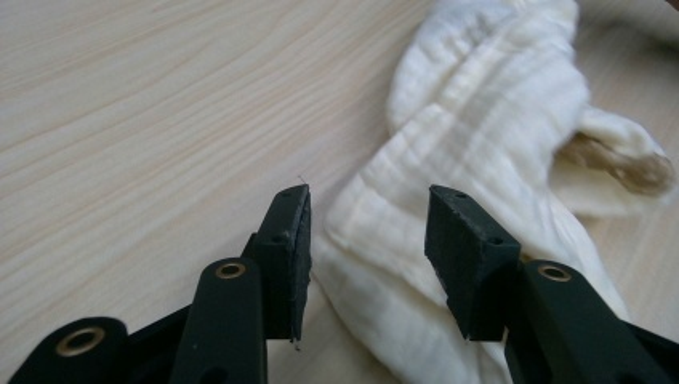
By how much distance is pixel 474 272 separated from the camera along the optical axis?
0.07 meters

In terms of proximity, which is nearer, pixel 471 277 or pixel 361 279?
pixel 471 277

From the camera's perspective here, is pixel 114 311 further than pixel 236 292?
Yes

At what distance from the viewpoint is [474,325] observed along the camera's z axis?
0.08 meters

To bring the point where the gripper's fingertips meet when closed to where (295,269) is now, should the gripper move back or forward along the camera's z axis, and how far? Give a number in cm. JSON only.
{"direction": "back", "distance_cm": 3.9}

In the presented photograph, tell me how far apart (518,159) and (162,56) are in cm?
19.2

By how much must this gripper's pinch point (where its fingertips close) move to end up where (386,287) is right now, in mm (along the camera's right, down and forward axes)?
(7, 25, 6)

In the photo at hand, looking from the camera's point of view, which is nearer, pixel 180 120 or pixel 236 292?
pixel 236 292

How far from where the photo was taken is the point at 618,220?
0.16 meters

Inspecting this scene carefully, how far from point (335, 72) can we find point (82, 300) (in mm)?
160

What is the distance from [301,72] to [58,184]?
5.07 inches

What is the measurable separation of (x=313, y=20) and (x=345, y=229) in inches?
6.14

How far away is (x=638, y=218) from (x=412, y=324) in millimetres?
134

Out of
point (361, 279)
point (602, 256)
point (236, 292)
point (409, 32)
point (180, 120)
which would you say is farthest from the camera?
point (409, 32)

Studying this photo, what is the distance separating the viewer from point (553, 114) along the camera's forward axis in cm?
15.2

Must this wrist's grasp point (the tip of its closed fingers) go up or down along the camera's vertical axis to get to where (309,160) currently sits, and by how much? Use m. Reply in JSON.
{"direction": "up", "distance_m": 0.022}

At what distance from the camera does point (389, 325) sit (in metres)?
0.11

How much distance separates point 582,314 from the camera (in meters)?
0.06

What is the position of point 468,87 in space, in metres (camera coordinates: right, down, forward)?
(0.064, -0.053, 0.173)

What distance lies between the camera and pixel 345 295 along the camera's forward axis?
0.12 meters

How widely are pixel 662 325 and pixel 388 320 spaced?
0.385 ft

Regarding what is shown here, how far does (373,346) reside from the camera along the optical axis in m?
0.11

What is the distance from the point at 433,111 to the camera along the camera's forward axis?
0.17 meters

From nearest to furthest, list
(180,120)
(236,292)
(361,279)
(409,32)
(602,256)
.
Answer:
(236,292)
(361,279)
(602,256)
(180,120)
(409,32)

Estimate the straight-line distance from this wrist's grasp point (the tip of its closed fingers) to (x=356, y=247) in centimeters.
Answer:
2.1

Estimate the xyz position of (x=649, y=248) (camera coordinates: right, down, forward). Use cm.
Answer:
(14.0, 2.6, 15.6)

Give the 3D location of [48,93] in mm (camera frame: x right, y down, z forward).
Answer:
(-147, -50, 175)
